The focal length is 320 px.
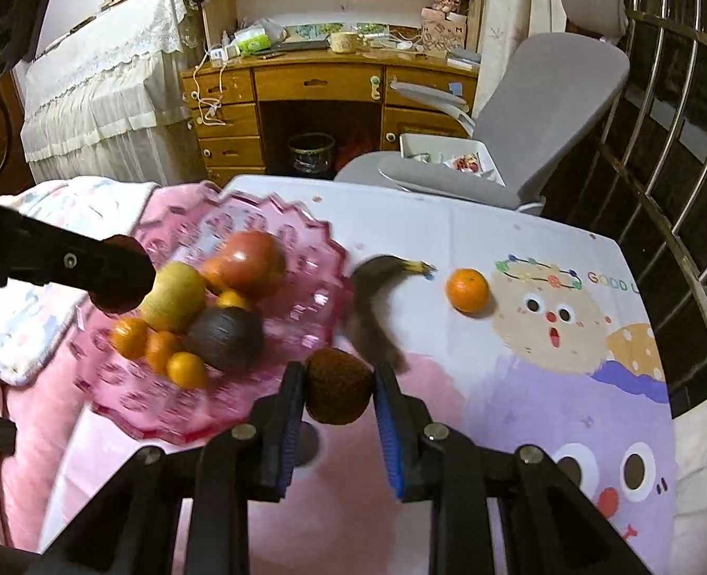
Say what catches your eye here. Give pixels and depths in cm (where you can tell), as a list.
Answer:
- white tray [445,156]: 85.5 cm
- wooden desk [327,105]
- dark banana [371,314]: 29.6 cm
- orange [466,288]: 30.3 cm
- grey office chair [536,137]: 50.4 cm

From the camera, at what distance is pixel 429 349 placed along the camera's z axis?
0.295 m

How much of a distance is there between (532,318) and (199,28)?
5.515 ft

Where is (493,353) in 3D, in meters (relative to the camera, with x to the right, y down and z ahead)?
(0.139, 0.065, 0.291)

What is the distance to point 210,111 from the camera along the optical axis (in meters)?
1.104

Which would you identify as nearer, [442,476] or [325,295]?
[442,476]

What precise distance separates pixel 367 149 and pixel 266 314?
4.215 ft

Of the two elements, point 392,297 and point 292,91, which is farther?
point 292,91

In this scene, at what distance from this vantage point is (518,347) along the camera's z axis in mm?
294

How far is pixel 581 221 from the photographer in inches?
27.58

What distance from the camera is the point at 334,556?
0.580 feet

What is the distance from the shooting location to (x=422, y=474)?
0.223 ft

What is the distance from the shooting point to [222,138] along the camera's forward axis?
3.998 ft

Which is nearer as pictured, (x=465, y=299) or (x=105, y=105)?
(x=465, y=299)

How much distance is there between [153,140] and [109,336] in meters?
1.307

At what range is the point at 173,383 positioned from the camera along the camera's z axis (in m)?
0.249

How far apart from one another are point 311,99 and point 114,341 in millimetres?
1120

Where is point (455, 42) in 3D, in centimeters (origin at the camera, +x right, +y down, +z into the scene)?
(46.8, -108.3, 106.0)
